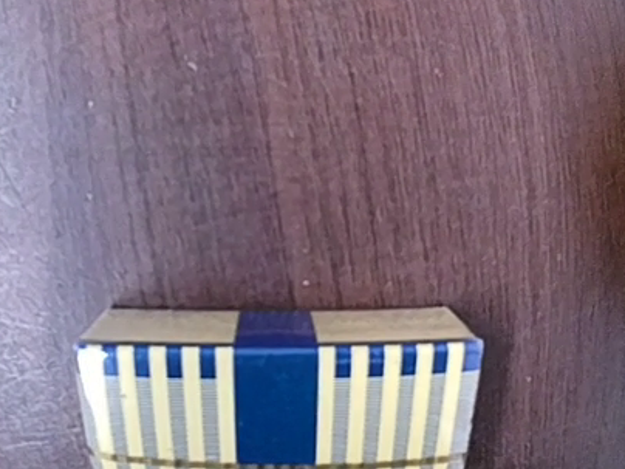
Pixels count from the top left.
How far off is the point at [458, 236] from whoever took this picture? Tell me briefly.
Somewhere near 9.7 cm.
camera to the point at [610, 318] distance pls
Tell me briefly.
About 10.3 cm from the camera.
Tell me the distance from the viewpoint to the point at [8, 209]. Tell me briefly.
Close to 8.9 cm.
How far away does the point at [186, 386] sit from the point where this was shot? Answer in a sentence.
It's roughly 7.5 cm from the lens.
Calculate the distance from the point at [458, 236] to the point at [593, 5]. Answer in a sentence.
It's about 5.7 cm.
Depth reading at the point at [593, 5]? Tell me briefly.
9.1 cm from the camera.
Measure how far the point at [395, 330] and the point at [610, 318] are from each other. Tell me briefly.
Just about 5.6 cm.
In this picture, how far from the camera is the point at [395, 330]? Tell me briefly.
8.5 cm or so.
